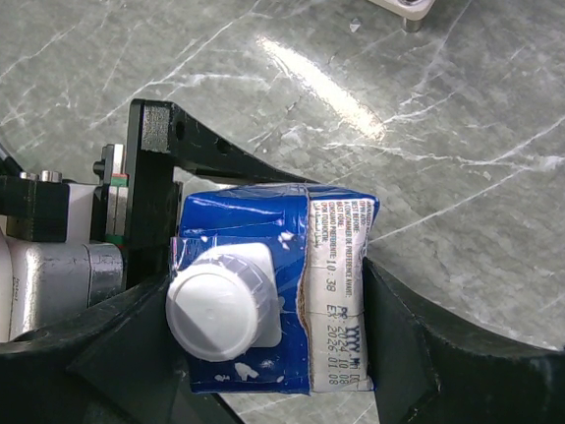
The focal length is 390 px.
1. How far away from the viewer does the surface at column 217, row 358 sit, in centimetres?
About 10.8 cm.
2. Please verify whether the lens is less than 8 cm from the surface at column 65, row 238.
No.
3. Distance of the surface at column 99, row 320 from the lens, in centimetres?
About 8.6 cm.
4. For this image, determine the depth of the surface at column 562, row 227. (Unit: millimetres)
About 352 mm.
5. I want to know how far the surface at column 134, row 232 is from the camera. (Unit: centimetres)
About 15.8 cm.
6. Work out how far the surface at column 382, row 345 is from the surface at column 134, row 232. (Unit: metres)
About 0.106 m.
